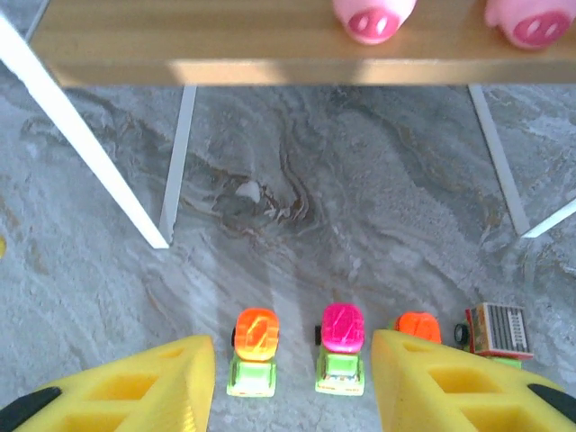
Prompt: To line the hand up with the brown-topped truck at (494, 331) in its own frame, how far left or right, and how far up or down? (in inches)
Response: right: 4.8, down: 3.1

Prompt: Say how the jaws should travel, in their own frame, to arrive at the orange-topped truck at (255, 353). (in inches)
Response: left: 0.8, down: 3.3, forward: 3.1

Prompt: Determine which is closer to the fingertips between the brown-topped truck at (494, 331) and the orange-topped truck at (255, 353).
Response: orange-topped truck

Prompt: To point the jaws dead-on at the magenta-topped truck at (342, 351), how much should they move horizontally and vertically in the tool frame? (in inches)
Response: right: 1.2, down: 3.4

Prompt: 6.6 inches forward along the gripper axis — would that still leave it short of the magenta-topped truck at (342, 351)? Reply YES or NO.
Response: NO.

